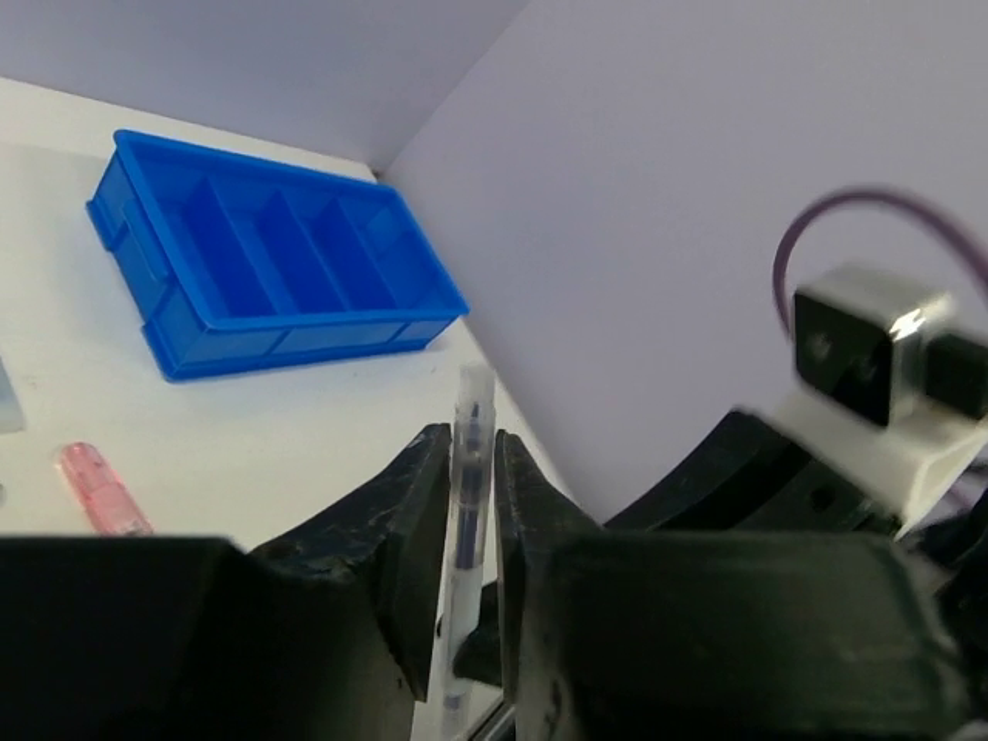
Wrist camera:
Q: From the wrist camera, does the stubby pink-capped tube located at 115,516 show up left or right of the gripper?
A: left
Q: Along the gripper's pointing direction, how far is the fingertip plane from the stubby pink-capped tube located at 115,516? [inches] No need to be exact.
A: roughly 4 in
